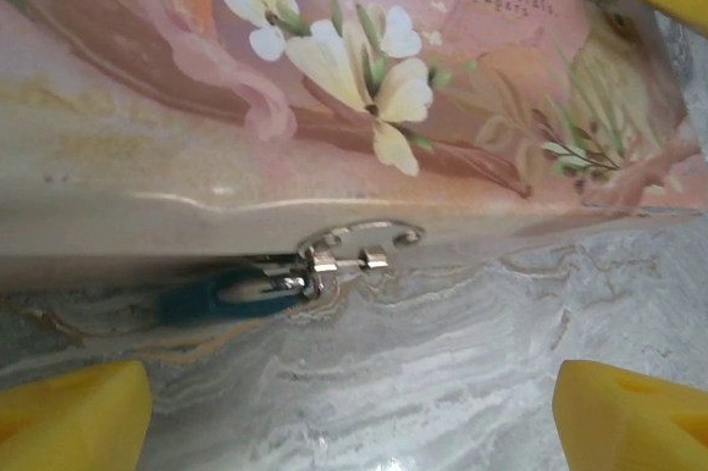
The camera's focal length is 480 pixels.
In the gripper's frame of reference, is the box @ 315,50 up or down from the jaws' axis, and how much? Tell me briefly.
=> The gripper should go 6.2 cm up.
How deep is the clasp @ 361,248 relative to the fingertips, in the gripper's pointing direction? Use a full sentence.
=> Along where the gripper points, the separation between its tips and the clasp @ 361,248 is 0.8 cm.
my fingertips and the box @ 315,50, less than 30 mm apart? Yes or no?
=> no
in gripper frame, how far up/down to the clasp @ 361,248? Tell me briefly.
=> It's 2.7 cm up.
